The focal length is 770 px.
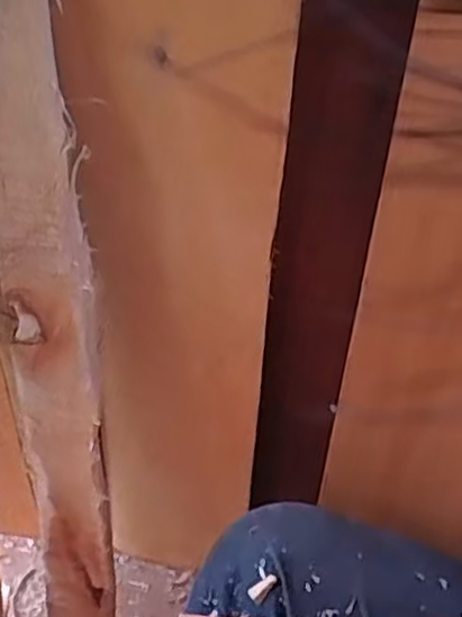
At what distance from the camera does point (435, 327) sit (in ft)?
1.509

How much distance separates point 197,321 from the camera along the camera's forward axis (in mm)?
474

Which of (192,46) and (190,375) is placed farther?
(190,375)

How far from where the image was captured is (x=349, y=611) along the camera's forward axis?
0.446m

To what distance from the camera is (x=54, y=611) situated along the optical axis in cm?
57.6

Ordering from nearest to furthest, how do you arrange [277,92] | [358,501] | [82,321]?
[277,92], [82,321], [358,501]

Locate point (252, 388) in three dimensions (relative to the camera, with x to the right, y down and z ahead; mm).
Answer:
(14, 53, 506)

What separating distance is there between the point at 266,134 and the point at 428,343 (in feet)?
0.572

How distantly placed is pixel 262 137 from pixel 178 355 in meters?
0.175

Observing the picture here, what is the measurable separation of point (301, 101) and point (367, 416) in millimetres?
205

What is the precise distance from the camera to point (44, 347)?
43.6 cm

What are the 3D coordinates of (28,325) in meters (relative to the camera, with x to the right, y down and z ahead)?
(-0.113, 0.009, 0.429)

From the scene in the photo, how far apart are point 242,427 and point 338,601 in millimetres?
137

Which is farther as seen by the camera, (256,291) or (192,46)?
(256,291)

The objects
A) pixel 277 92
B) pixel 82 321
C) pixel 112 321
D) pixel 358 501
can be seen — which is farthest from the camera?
pixel 358 501

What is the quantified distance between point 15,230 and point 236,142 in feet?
0.401

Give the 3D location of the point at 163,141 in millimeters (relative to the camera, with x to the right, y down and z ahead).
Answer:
(-34, -85, 392)

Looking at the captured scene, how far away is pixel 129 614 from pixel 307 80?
46.0cm

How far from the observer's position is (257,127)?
14.66 inches

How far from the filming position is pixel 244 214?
415 mm

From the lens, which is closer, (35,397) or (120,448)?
(35,397)

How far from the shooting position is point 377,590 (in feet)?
1.488

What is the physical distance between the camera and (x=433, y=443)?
0.512 meters
